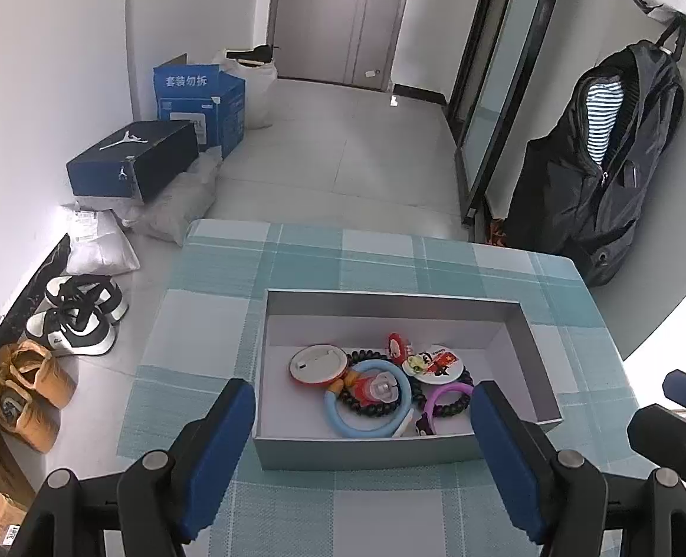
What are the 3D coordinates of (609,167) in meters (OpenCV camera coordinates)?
(0.378, -0.167, 0.401)

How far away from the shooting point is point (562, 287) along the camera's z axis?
1.165 ft

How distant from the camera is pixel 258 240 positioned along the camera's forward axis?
0.34 m

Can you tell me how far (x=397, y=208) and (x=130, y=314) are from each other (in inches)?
34.32

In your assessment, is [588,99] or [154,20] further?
[154,20]

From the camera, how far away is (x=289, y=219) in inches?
42.28

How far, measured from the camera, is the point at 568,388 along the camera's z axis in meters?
0.27

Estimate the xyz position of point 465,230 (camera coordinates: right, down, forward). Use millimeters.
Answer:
(405, -163, 1152)

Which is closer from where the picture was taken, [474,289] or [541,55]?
[474,289]

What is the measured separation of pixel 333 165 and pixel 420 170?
355mm

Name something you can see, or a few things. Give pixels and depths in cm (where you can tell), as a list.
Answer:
- white round badge [317,365]: 24.5 cm
- table [302,555]: 16.5 cm
- cartoon badge [435,363]: 25.4 cm
- small red charm [397,346]: 25.2 cm
- grey box [361,452]: 17.6 cm
- light blue ring [334,415]

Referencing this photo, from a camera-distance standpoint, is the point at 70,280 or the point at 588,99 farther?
the point at 70,280

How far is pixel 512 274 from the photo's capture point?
0.36 metres

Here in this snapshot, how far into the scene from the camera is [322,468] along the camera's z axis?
0.20 m

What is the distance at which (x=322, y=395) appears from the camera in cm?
23.9

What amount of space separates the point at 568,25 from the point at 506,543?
3.515 ft

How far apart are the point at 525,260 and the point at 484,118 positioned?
1.03 metres

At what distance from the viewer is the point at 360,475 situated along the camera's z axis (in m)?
0.21
